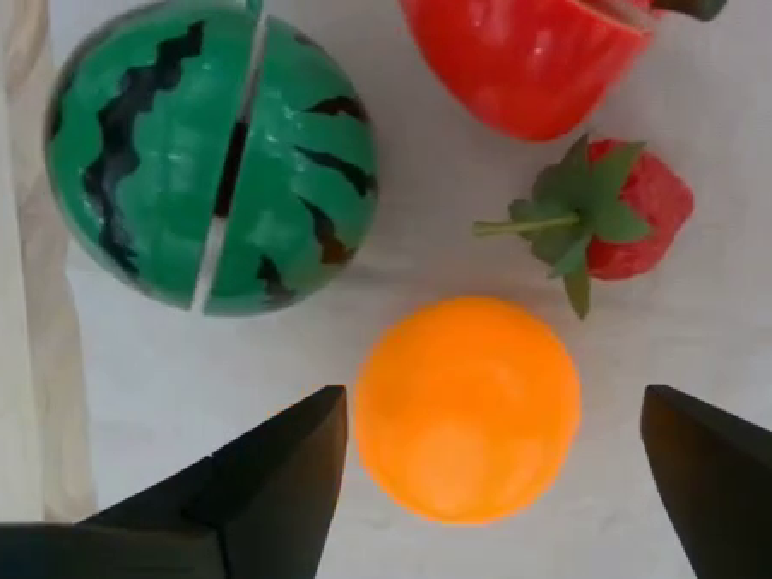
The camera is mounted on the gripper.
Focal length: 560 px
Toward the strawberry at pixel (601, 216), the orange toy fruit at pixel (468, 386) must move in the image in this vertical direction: up.
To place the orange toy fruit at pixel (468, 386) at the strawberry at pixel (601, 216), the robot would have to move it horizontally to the right in the image.
